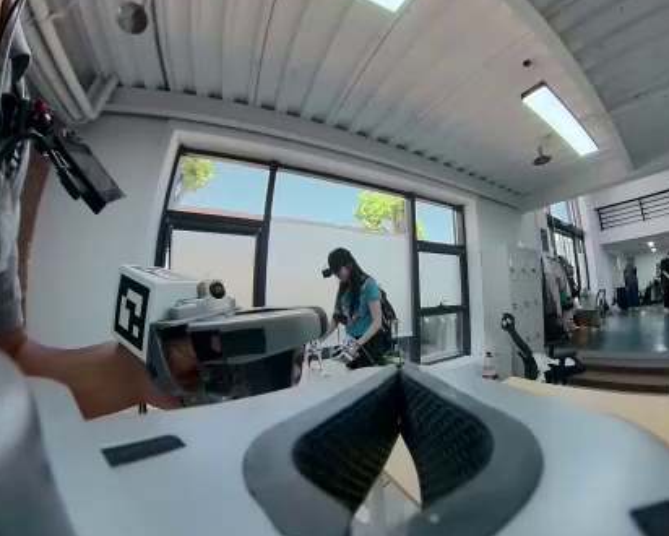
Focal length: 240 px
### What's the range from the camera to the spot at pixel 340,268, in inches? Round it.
78

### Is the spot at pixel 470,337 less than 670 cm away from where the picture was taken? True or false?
True.

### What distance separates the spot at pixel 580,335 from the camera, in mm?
2682

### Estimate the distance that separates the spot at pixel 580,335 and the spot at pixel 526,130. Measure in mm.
3449

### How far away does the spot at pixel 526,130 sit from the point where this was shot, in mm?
1733

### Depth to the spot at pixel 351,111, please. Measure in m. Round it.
1.98

